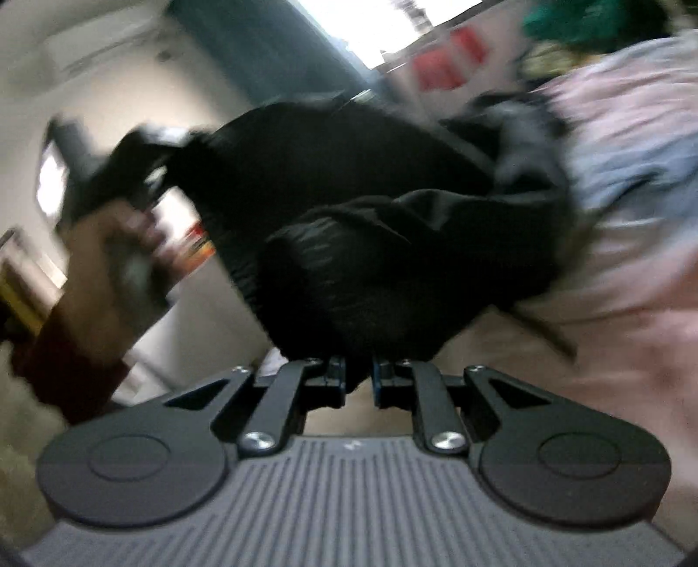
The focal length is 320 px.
From the spot at <570, 35>, how far is the spot at <593, 188>?
A: 0.31 metres
B: 0.65 metres
C: 1.33 metres
Answer: C: 1.33 metres
From the spot at <306, 44>, how far is the spot at <599, 281>?
A: 0.54 metres
B: 2.15 metres
C: 1.07 metres
D: 0.27 metres
Answer: B: 2.15 metres
From the spot at <156, 339>, how far is the spot at <230, 334>?
A: 0.43 metres
B: 0.79 metres
Answer: A: 0.43 metres
Which is at a greater distance from the camera, the spot at <156, 339> or the spot at <593, 188>?
A: the spot at <156, 339>
B: the spot at <593, 188>
Answer: A: the spot at <156, 339>
distance from camera to the spot at <306, 44>?
A: 0.94 metres
B: 1.69 metres
Answer: B: 1.69 metres
Next: depth of the spot at <138, 81> minus depth of the spot at <570, 35>.
A: 0.18 metres
B: 0.33 metres
C: 0.61 metres
Answer: C: 0.61 metres
